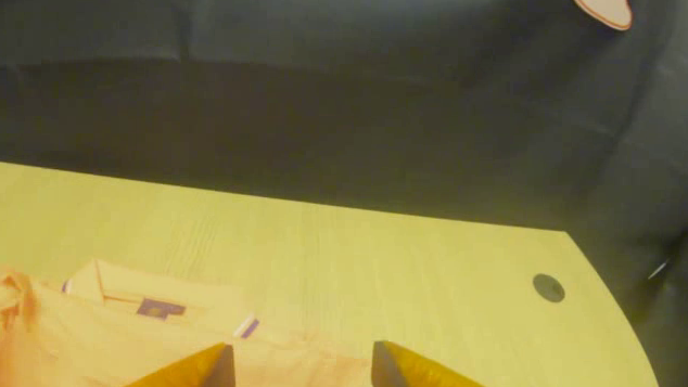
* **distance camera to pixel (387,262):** 0.39 m
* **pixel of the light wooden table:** (367,270)
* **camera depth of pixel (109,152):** 0.41 m
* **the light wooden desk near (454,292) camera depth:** 0.37 m
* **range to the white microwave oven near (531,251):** Can't see any white microwave oven
